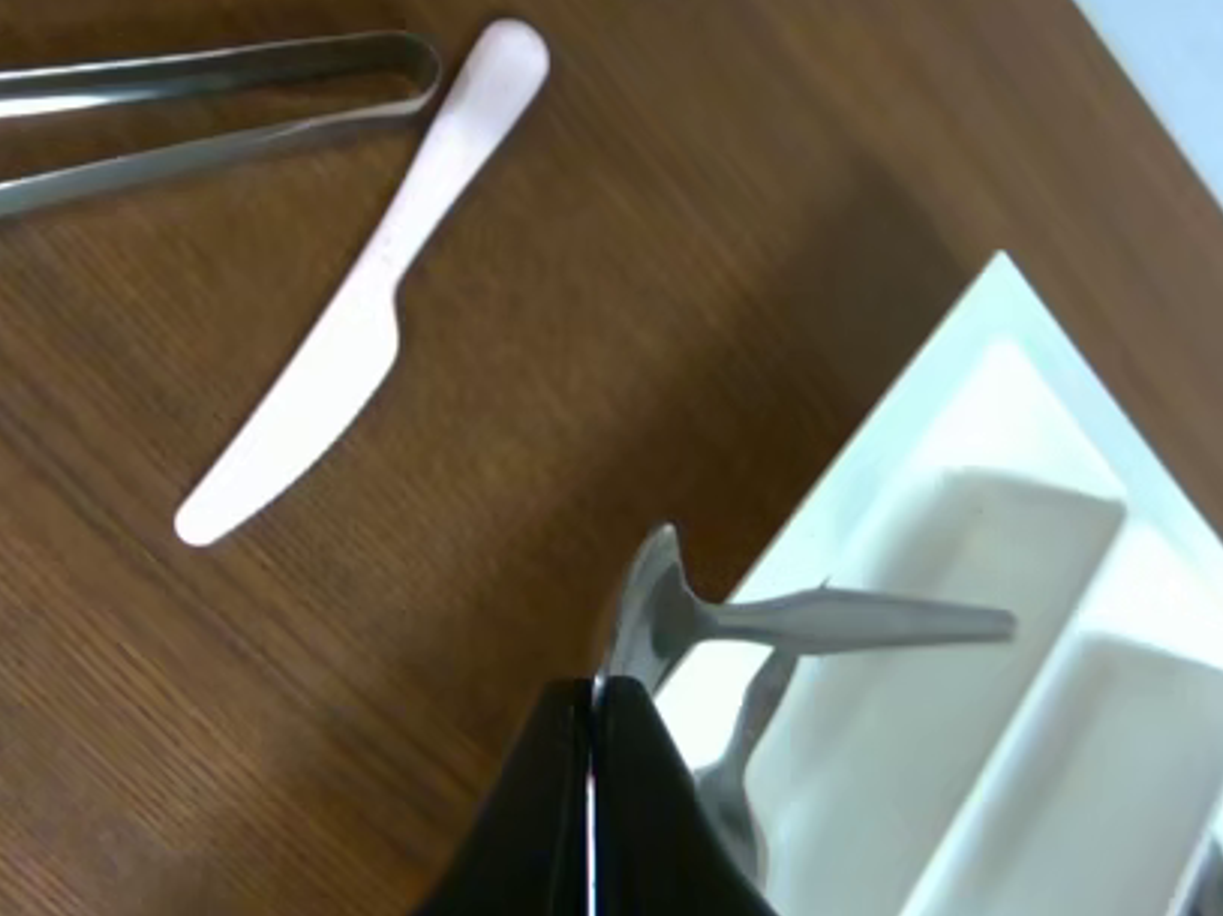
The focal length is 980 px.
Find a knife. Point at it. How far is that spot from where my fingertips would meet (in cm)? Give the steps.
Where the fingertips would meet: at (592, 728), depth ≈ 9.5 cm
Knife: at (314, 400), depth ≈ 25.5 cm
Ahead = object depth − fingertip depth = 25.5 − 9.5 = 16.0 cm
Right of the fingertips ≈ -7.4 cm
Down from the fingertips ≈ -2.9 cm
Straight-line distance = √(ahead² + right² + down²) = √(16.0² + (-7.4)² + (-2.9)²) = 17.9 cm
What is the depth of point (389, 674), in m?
0.252
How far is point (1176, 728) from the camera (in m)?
0.326
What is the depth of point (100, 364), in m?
0.235
